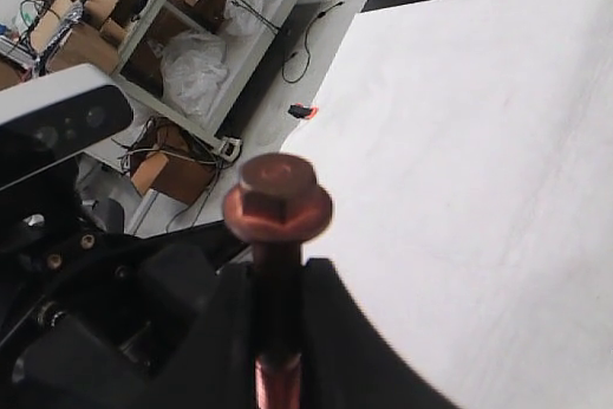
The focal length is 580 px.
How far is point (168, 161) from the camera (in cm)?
251.1
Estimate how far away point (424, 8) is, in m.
0.677
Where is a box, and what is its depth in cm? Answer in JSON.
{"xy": [180, 177], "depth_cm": 256.9}
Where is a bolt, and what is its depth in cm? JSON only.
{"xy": [276, 209], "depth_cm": 9.4}
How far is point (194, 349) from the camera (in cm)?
8.5
